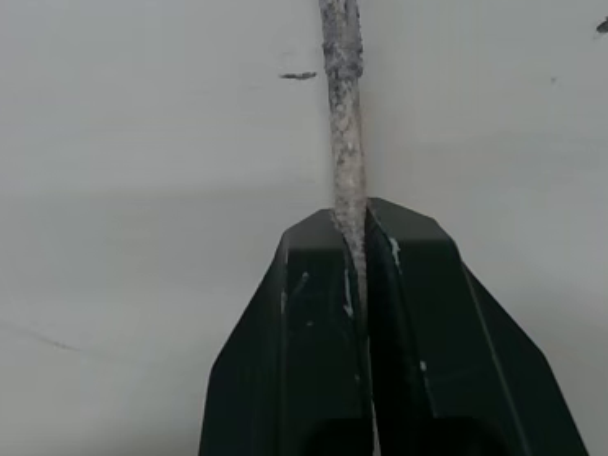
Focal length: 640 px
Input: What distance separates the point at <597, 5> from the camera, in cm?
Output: I'd estimate 12.5 centimeters.
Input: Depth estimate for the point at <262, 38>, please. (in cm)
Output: Maybe 11.3 centimeters.
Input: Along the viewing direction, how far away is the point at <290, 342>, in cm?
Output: 6.6 centimeters or so.
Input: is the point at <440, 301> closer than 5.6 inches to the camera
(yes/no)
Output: yes
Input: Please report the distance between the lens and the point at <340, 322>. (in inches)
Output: The camera is 2.7 inches from the point at <340, 322>.
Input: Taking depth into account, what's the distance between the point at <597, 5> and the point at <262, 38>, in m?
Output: roughly 0.068 meters
